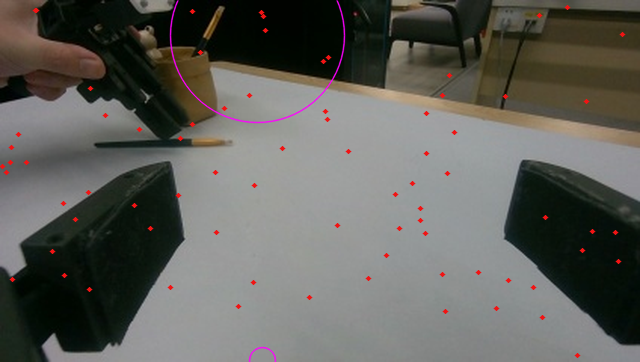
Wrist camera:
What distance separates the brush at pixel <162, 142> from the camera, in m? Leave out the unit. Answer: 0.350
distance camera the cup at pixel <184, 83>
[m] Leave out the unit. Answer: 0.371
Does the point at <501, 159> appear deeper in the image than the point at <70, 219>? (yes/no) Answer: Yes.
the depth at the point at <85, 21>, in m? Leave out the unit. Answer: 0.279
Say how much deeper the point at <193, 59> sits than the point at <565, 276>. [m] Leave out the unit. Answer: 0.287
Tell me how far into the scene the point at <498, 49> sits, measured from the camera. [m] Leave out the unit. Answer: 1.348
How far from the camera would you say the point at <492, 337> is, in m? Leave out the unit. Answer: 0.163
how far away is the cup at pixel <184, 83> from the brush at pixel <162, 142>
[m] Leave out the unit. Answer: 0.074
